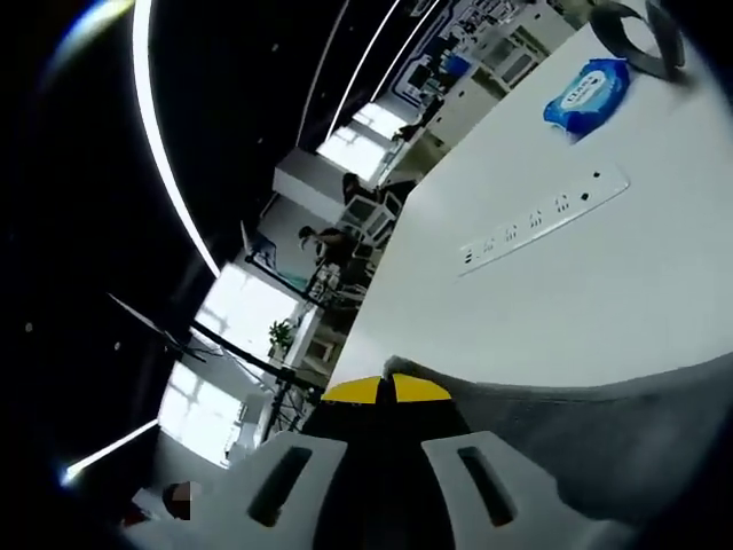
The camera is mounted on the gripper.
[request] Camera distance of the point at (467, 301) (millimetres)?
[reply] 303
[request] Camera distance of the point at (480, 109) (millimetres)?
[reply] 1835
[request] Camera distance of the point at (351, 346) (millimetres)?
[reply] 650
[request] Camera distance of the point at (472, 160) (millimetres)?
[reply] 549
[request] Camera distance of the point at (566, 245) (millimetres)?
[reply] 190
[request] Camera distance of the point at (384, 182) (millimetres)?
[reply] 3129
